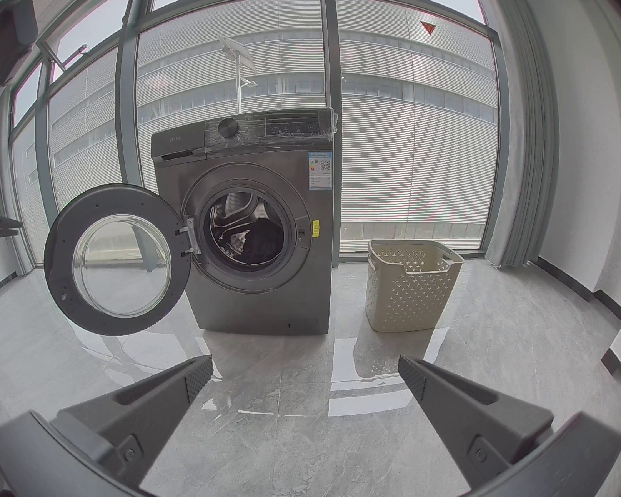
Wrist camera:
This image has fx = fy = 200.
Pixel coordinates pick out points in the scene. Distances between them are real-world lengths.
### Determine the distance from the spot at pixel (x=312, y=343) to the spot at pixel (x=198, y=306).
505 millimeters

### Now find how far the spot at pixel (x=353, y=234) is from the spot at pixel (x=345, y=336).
830 millimeters

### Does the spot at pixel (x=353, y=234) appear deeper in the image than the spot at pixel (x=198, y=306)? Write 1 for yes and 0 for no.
1

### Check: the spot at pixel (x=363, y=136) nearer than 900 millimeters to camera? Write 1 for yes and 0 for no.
0

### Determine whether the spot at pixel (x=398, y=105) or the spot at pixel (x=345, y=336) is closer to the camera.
the spot at pixel (x=345, y=336)

